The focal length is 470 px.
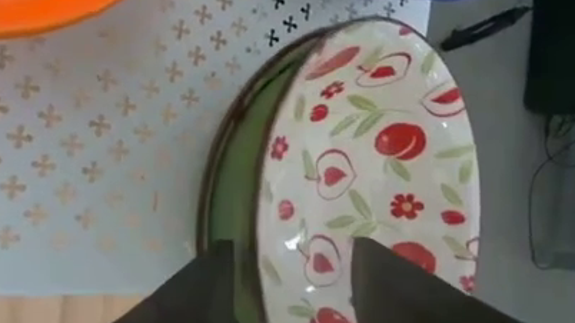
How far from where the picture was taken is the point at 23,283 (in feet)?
0.474

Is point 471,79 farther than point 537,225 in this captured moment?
No

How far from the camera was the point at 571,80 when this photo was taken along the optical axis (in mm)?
2143

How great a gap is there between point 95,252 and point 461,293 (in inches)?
4.93

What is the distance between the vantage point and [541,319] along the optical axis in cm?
249.7

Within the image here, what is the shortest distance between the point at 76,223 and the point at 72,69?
0.052m

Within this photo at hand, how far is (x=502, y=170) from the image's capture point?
7.189ft

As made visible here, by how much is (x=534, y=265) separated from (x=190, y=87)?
103.63 inches

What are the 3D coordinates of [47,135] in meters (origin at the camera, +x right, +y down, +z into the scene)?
(-0.079, -0.009, 0.147)

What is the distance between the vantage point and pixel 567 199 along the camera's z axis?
2.460 meters

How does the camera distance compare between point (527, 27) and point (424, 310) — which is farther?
point (527, 27)

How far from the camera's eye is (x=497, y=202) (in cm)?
218.2

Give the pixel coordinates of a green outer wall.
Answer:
[238, 186]

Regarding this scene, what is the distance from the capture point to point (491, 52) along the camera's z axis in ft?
6.801

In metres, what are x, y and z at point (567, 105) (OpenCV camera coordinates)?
(1.244, -0.250, 2.172)

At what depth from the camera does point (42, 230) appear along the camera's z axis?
0.147 m

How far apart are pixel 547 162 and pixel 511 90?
1.602 feet

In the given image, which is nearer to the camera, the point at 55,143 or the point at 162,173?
the point at 55,143
